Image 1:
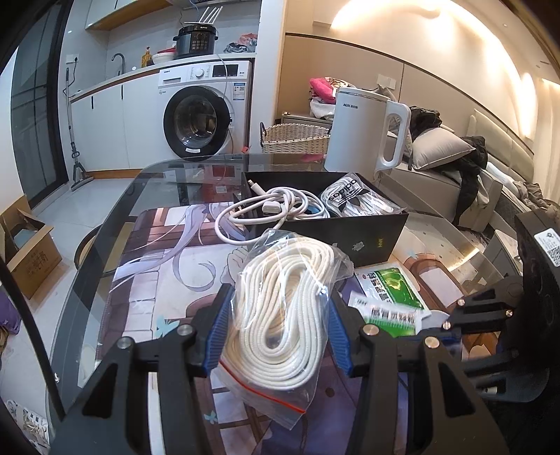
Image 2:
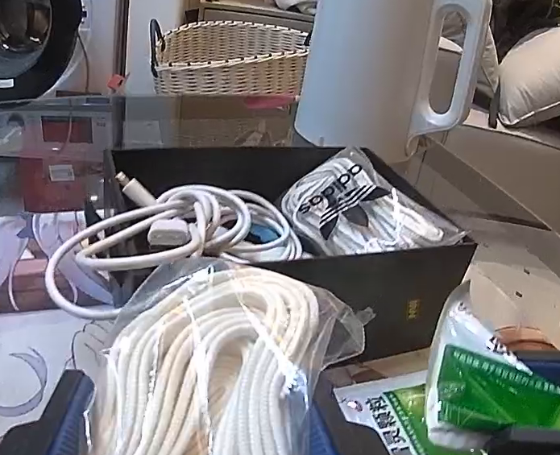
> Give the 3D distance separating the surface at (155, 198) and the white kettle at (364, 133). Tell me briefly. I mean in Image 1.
Just about 46.4cm.
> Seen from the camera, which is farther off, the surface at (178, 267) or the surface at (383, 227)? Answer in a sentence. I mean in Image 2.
The surface at (383, 227) is deeper.
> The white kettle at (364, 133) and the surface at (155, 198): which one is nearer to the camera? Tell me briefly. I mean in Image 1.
Should be the surface at (155, 198).
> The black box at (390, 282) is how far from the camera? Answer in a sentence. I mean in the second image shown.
The camera is 23.4cm from the black box at (390, 282).
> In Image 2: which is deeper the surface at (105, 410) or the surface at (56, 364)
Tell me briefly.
The surface at (56, 364), by depth.
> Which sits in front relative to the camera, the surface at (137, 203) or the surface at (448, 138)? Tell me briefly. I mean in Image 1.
The surface at (137, 203), it seems.
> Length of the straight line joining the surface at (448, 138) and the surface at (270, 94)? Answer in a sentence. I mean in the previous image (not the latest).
I get 117.2cm.
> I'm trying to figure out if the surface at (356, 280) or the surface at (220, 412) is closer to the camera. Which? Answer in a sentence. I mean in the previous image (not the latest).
The surface at (220, 412) is nearer.
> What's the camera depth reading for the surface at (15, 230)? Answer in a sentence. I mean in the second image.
That's 30.4cm.
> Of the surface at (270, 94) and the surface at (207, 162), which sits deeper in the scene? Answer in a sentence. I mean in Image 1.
The surface at (270, 94), it's more distant.
